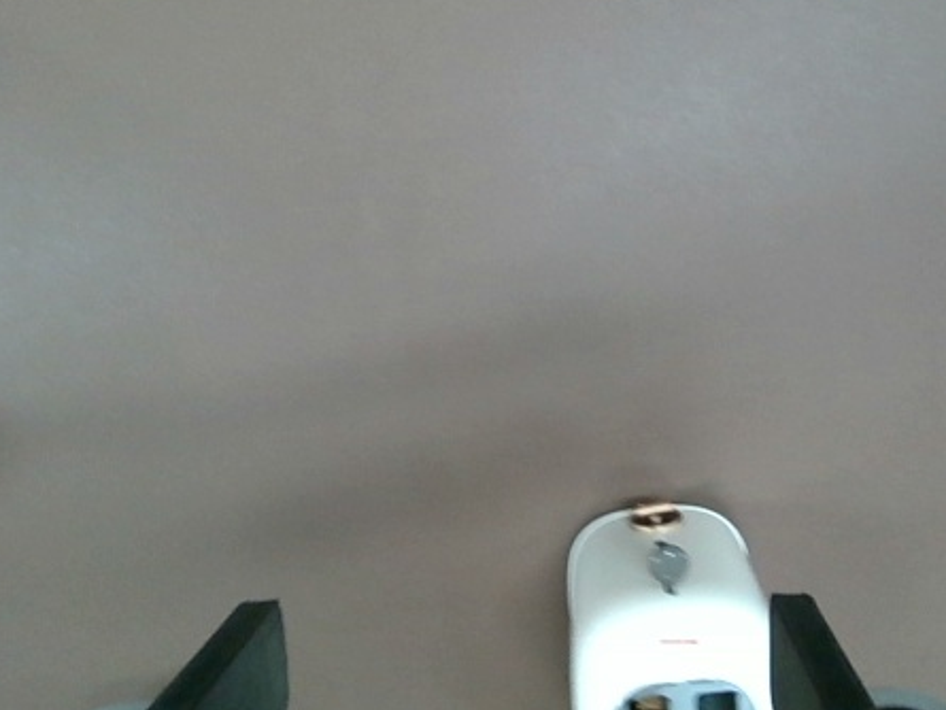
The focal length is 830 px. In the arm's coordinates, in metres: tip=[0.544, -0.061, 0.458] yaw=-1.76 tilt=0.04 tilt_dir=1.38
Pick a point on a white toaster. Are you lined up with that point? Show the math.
White toaster: at (664, 657)
Where the gripper would land: (589, 319)
Gap right in the image ≈ 0.045 m
Gap up in the image ≈ -0.178 m
Image right, in the arm's axes = (cos(yaw), sin(yaw)) = (cos(-1.76), sin(-1.76)) = (-0.188, -0.982)
Image up, in the arm's axes = (-sin(yaw), cos(yaw)) = (0.982, -0.188)
Move = gap right × image right + gap up × image up = 0.045 × (-0.188, -0.982) + (-0.178) × (0.982, -0.188) = (-0.183, -0.011) m
Target = tip + move = (0.544, -0.061) + (-0.183, -0.011) = (0.361, -0.072) m
Length of the move = √((-0.183)² + (-0.011)²) = 0.183 m
Lined up (within 0.02 m)? 0.183 ≥ 0.02, so no
